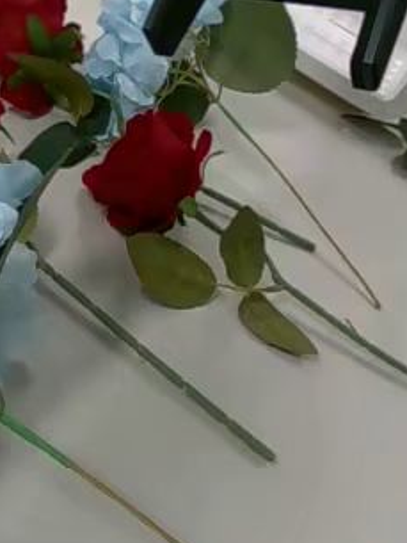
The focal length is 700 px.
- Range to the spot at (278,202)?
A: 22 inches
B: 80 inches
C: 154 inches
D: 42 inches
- A
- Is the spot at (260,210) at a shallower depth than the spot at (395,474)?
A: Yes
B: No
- B
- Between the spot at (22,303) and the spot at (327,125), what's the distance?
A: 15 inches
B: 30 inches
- A
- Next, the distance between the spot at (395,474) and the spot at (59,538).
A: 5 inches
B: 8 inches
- B
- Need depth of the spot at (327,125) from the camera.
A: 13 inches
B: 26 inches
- B
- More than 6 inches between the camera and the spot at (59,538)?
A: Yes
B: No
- A
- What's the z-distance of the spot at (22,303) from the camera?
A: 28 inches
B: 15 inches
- B
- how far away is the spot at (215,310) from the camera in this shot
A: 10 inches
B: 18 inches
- B
